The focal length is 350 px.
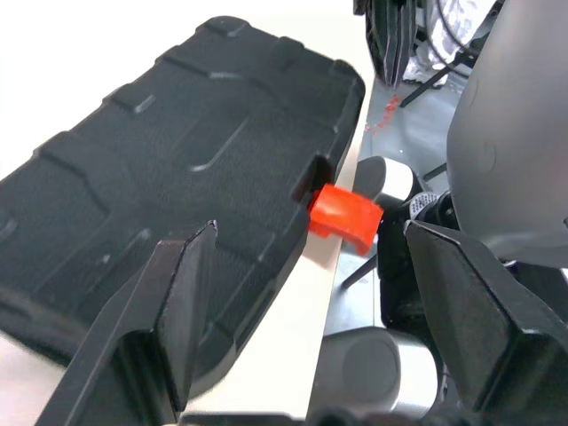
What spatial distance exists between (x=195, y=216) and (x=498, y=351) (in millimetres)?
119

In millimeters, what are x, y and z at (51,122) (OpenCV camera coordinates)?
(-140, -56, 209)

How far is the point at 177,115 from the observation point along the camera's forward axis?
0.593 ft

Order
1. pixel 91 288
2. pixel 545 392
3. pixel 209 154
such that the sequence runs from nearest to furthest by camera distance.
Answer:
pixel 545 392 < pixel 91 288 < pixel 209 154

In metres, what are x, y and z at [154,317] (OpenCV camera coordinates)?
(-0.023, 0.018, 0.061)

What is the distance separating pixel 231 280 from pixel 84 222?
0.062 m

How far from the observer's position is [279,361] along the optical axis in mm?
171

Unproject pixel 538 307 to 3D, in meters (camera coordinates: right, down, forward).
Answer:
(0.045, 0.017, 0.062)

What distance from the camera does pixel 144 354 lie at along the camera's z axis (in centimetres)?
6.1

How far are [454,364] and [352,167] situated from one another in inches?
7.26

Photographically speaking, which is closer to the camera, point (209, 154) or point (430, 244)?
point (430, 244)

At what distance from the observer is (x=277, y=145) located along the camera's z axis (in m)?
0.185

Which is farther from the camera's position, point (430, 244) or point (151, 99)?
point (151, 99)

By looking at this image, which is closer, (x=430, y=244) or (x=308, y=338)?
(x=430, y=244)

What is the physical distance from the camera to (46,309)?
0.120 m

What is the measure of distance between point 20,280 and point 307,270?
13.2cm

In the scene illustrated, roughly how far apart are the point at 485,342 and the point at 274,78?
0.192 m

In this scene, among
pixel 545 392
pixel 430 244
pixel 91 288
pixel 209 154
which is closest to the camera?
pixel 545 392

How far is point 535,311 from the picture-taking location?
61 mm

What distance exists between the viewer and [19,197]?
13.8 centimetres

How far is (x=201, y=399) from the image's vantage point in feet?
0.500

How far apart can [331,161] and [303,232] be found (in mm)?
46

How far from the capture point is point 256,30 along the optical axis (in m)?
0.245
